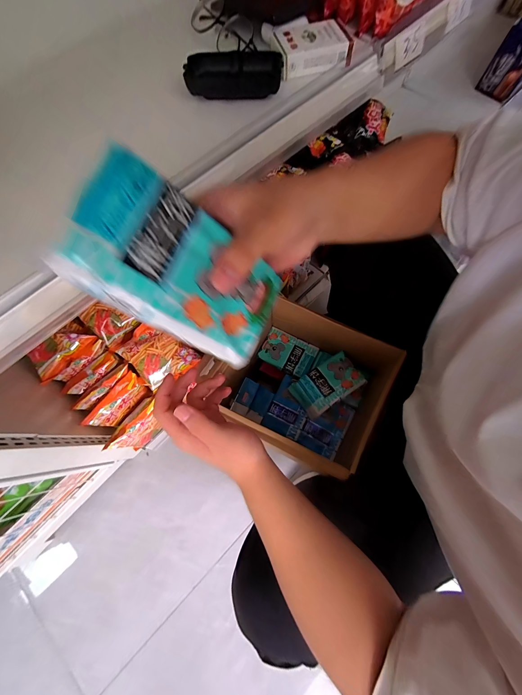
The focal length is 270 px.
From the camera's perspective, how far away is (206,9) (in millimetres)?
370

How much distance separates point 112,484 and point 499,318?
913 millimetres

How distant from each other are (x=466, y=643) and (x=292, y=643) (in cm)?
21.2

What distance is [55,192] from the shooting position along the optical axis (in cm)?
39.5

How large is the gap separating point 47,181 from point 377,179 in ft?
1.46

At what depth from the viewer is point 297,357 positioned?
635mm

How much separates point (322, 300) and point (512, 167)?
1.878 feet

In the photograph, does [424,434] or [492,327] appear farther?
[424,434]

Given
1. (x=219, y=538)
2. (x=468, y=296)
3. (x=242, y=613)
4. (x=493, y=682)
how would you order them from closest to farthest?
(x=493, y=682), (x=468, y=296), (x=242, y=613), (x=219, y=538)

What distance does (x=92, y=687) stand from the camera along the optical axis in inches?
23.90

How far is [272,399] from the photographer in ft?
1.99

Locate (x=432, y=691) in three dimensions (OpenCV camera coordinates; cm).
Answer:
(13.0, 26.0, 20.3)

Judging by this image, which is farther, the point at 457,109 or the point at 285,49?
the point at 457,109

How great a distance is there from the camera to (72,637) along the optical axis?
2.120 feet

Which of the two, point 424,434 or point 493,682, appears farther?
point 424,434

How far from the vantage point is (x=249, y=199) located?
20.1cm

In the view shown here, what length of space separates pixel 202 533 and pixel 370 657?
22.42 inches

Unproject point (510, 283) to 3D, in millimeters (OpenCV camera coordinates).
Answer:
(232, -60, 249)

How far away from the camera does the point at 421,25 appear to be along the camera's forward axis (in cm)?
37.4

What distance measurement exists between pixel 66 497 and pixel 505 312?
0.86m

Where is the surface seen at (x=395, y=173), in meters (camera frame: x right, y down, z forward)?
(0.143, -0.185, 0.286)

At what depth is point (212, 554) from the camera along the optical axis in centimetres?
69.7

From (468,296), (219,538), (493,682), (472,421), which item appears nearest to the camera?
(493,682)
